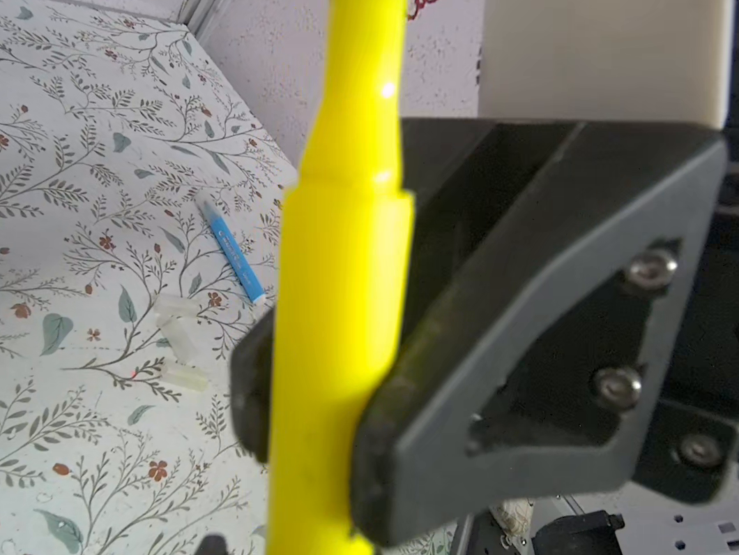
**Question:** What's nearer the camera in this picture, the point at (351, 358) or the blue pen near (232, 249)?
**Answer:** The point at (351, 358).

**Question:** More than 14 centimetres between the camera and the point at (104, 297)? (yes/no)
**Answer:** Yes.

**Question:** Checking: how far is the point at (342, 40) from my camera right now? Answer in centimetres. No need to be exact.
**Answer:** 6 centimetres.

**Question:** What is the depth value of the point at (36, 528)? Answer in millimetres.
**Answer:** 222 millimetres.

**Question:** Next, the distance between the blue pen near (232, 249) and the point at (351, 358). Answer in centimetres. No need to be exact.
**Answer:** 41 centimetres.

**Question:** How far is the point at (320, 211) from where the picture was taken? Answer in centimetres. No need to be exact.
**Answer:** 6 centimetres.

